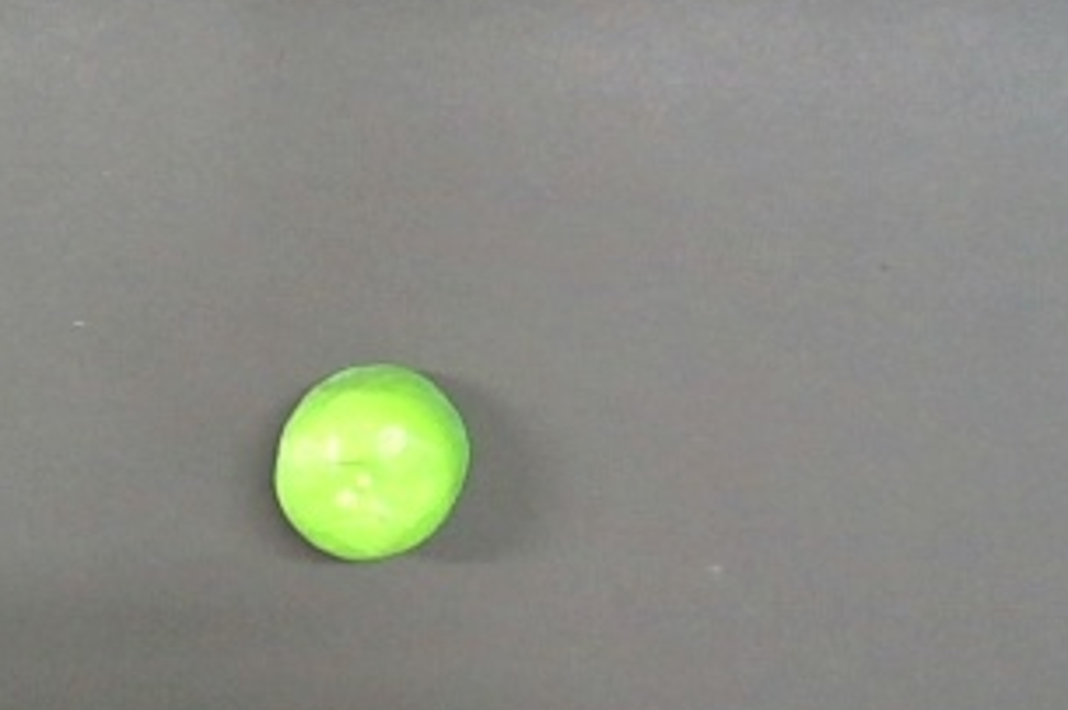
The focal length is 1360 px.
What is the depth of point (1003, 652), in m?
0.592
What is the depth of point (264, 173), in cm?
56.4
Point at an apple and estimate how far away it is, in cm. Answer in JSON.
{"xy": [372, 463], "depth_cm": 51.4}
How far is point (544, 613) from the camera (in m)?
0.593
